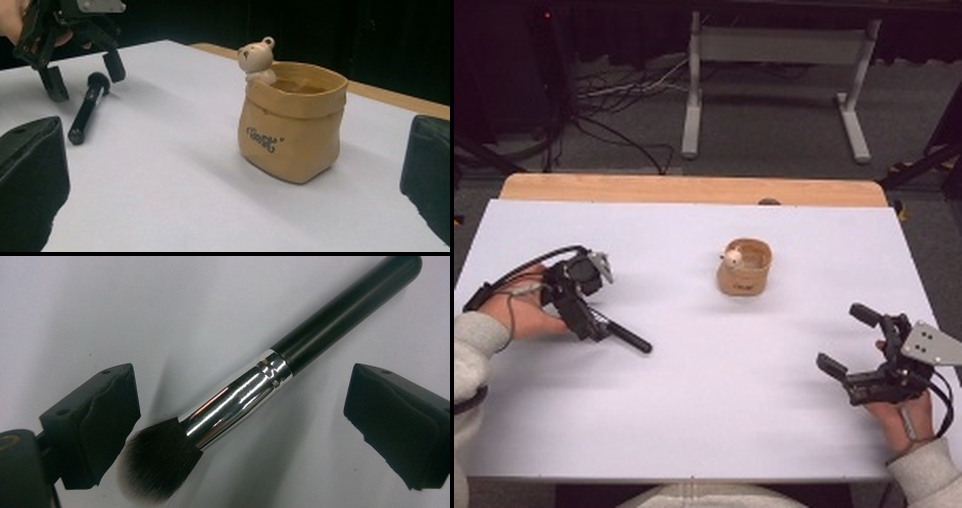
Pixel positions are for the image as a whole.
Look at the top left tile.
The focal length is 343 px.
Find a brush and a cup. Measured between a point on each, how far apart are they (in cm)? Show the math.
Brush: pixel (87, 106), depth ≈ 38.5 cm
Cup: pixel (293, 122), depth ≈ 24.9 cm
Gap across the image ≈ 19.6 cm
Depth gap = 38.5 - 24.9 = 13.6 cm
Total distance = sqrt(gap across the image^2 + depth gap^2) = sqrt(19.6^2 + 13.6^2) = 23.9 cm
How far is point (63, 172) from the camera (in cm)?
8.4
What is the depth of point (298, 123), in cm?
24.8
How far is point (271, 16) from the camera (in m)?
1.672
